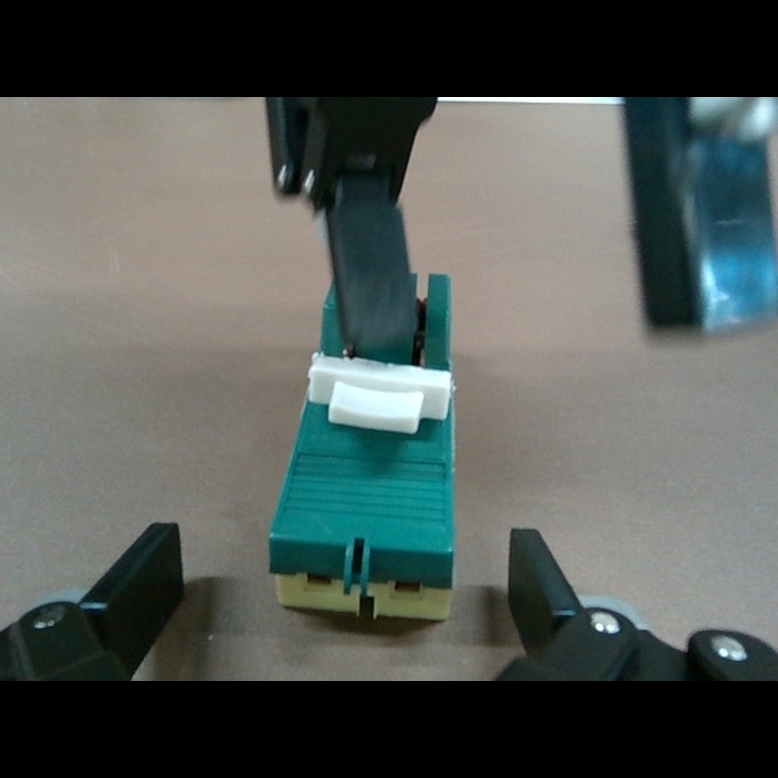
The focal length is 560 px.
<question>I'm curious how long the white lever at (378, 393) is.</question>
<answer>3.9 centimeters.</answer>
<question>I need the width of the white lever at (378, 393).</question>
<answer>1.8 centimeters.</answer>
